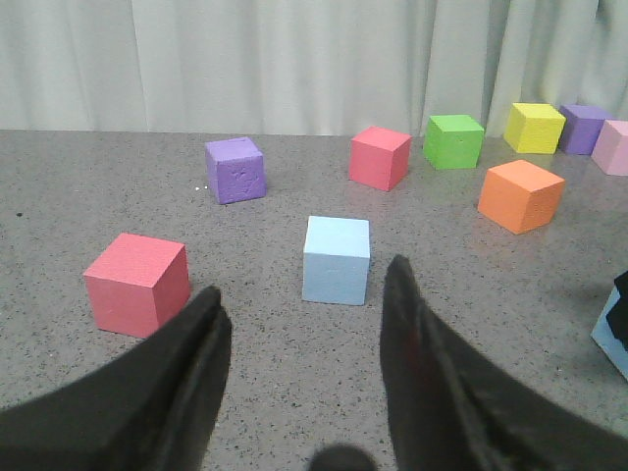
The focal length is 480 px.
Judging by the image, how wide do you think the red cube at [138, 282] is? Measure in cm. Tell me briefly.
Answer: Width-wise, the red cube at [138, 282] comes in at 9.2 centimeters.
